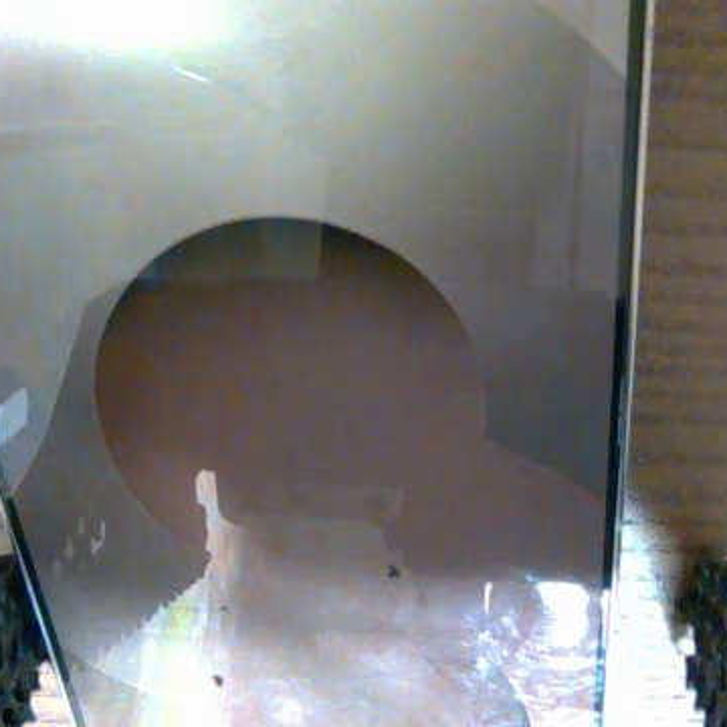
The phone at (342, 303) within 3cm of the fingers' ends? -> No
